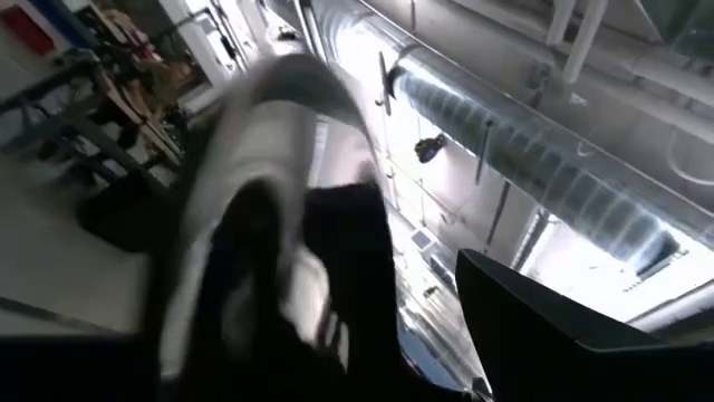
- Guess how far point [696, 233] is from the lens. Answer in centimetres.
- 115.7cm
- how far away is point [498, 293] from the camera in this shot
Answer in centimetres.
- 8.1cm
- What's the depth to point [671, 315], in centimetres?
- 130.9cm
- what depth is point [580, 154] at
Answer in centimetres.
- 140.0cm
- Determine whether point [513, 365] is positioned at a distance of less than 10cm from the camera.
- yes
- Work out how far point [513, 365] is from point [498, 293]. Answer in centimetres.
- 1.5cm
